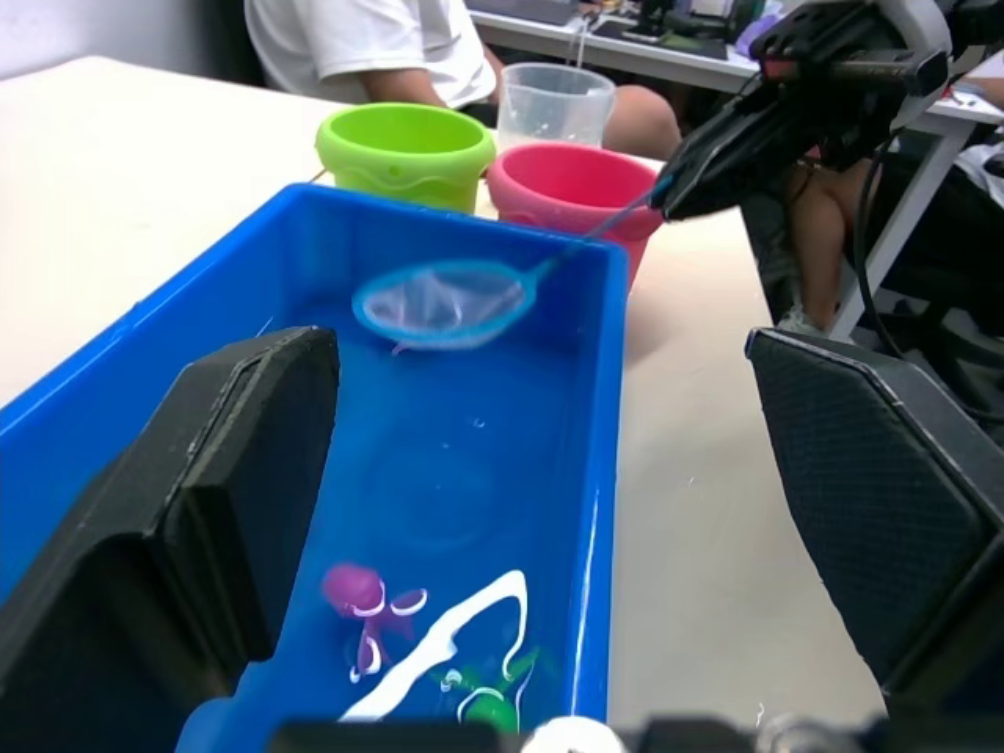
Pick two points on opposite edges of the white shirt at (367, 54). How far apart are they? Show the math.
Actual size ≈ 33.7 cm
Endpoints: (259, 54), (483, 54)
Apparent size = 483 − 259 = 224 px
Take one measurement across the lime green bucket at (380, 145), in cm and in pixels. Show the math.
Actual size ≈ 10.5 cm
Endpoints: (317, 133), (486, 167)
Apparent size = √((486 − 317)² + (167 − 133)²) = 172 px
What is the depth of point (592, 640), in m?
0.153
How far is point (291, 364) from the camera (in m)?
0.075
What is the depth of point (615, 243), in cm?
29.0
